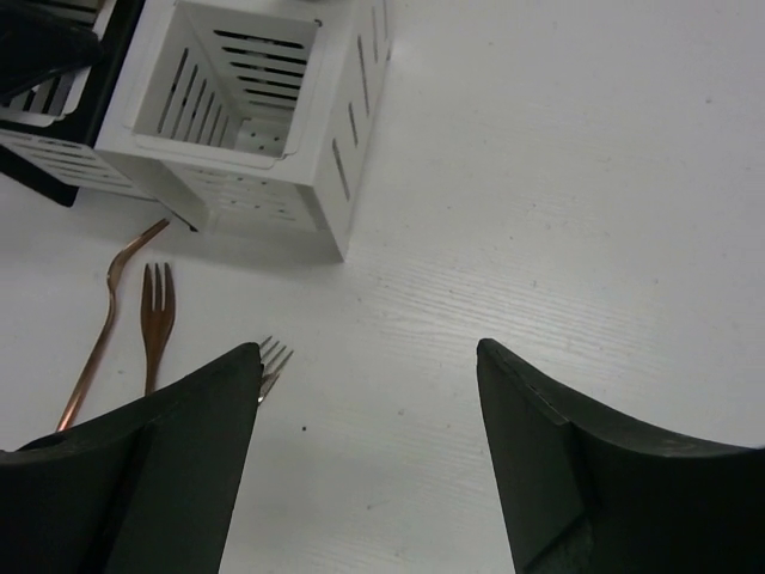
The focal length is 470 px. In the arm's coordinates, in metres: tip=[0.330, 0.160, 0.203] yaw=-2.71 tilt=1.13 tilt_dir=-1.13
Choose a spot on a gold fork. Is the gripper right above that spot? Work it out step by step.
Gold fork: at (158, 301)
Where the gripper would land: (382, 385)
Error right in the picture: about -0.158 m
Error up in the picture: about 0.058 m
Picture right, in the arm's axes = (cos(yaw), sin(yaw)) = (cos(-2.71), sin(-2.71)) = (-0.908, -0.418)
Picture up, in the arm's axes = (-sin(yaw), cos(yaw)) = (0.418, -0.908)
Move = error right * picture right + error up * picture up = -0.158 * (-0.908, -0.418) + 0.058 * (0.418, -0.908) = (0.168, 0.013) m
Goal = tip + move = (0.330, 0.160) + (0.168, 0.013) = (0.498, 0.173) m
Distance to move = sqrt(0.168^2 + 0.013^2) = 0.169 m
Lined up (within 0.02 m)? 0.169 >= 0.02, so no
